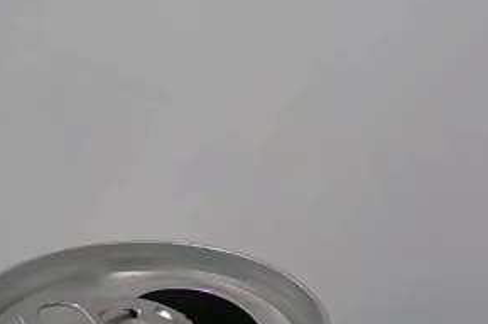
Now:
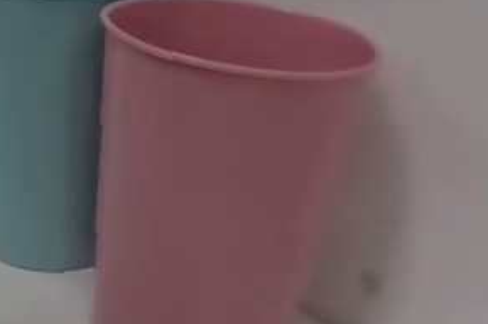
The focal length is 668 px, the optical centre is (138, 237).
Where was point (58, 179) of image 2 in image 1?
out of view
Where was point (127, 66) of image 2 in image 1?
out of view
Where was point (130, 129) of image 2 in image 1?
out of view
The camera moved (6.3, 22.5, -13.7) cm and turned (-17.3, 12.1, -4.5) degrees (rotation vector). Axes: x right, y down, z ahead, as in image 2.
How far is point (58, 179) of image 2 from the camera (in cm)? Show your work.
In image 1: out of view, so can't triangulate
Estimated depth: about 50.1 cm
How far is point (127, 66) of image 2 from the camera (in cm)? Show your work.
In image 1: out of view, so can't triangulate
Estimated depth: about 36.3 cm
